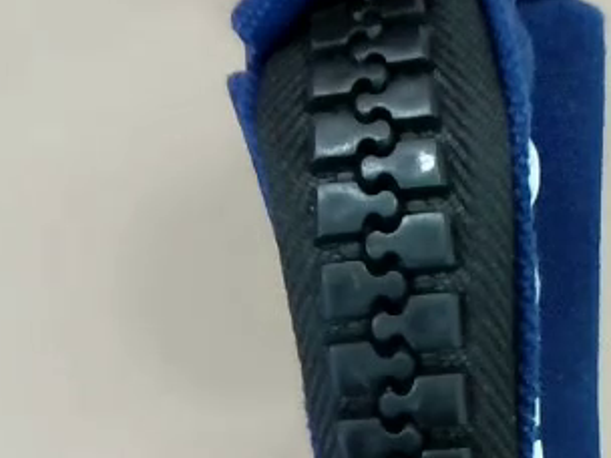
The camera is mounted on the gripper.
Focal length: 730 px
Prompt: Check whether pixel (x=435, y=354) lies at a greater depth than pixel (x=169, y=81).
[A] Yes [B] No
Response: B

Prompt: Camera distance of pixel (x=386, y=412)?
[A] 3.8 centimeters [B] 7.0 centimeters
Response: B

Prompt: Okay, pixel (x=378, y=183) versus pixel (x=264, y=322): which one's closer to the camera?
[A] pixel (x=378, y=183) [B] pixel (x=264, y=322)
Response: A

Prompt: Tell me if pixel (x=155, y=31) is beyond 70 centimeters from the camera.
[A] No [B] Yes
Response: A

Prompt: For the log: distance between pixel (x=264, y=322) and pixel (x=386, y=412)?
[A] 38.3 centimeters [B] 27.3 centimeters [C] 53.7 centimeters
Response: B

